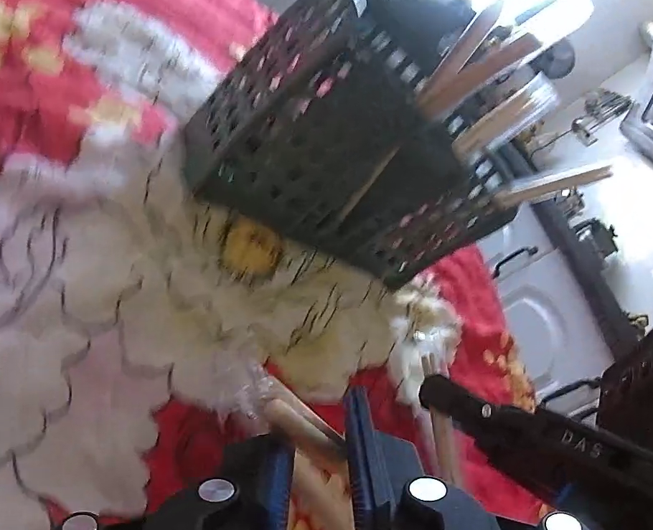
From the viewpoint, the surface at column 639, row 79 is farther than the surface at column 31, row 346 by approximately 1.809 meters.
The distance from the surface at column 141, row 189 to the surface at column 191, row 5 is 0.268 meters.
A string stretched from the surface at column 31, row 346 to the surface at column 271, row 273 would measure 0.124 meters.
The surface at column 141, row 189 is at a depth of 0.172 meters.
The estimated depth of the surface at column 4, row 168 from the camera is 0.119 meters.
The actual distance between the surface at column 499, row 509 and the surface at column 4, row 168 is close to 0.354 meters.
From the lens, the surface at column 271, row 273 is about 0.213 meters away.
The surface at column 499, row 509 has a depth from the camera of 0.272 meters.
